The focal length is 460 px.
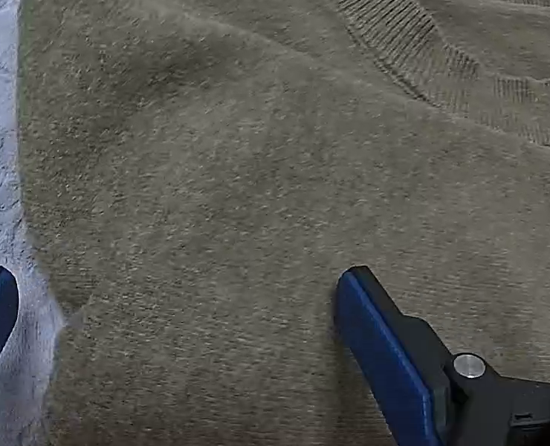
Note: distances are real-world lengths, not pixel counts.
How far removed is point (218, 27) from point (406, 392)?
0.377 ft

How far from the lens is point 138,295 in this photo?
4.67 inches

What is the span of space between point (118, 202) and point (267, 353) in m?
0.060

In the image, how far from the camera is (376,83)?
0.149m

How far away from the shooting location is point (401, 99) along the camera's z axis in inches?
5.87

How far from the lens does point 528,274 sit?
0.478ft

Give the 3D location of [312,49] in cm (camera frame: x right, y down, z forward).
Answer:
(1.4, -5.7, 14.5)

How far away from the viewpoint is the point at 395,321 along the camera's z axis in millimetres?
99

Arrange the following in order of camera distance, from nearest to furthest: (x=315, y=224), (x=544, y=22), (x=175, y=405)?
(x=175, y=405), (x=315, y=224), (x=544, y=22)

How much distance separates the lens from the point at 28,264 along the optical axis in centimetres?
12.3

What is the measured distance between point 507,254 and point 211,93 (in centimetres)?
11.5

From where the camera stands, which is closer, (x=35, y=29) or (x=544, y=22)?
(x=35, y=29)

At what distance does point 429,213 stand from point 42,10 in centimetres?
14.2

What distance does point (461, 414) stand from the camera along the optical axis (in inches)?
2.89

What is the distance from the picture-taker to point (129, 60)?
122 mm

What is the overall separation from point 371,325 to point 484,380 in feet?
0.102

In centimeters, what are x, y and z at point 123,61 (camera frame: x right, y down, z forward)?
(-4.4, -4.7, 12.2)

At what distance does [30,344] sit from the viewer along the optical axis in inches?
4.70

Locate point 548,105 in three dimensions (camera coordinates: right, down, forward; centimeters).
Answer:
(12.0, -4.3, 16.5)

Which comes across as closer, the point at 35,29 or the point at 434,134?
the point at 35,29

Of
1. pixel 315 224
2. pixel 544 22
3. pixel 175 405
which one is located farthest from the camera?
pixel 544 22

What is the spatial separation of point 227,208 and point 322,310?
1.56 inches
